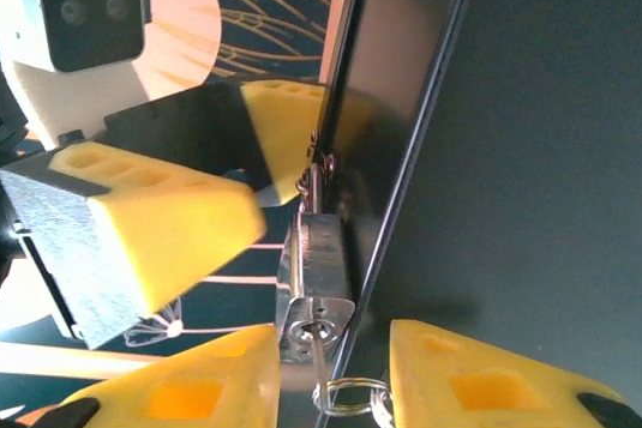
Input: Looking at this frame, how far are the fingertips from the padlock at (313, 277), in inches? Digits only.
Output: 0.7
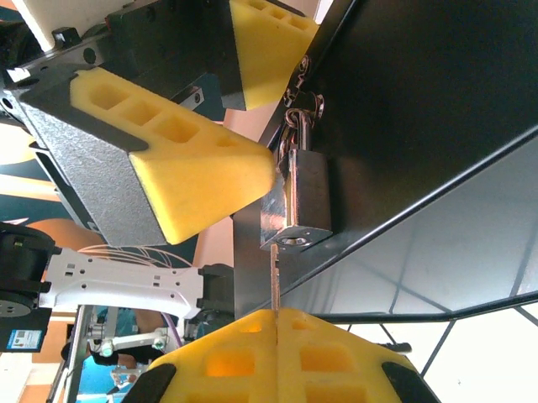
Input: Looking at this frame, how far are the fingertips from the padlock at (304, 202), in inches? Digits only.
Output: 1.5
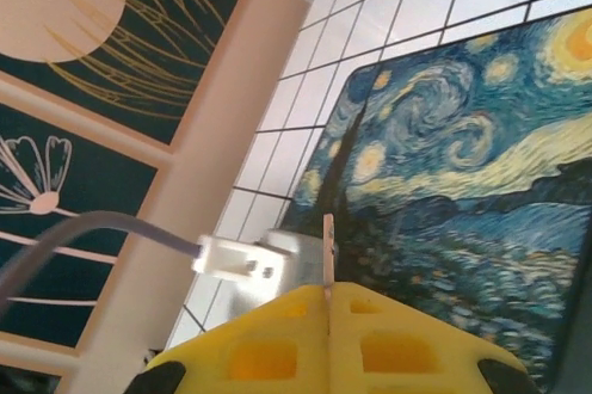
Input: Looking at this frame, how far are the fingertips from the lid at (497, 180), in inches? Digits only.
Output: 6.1
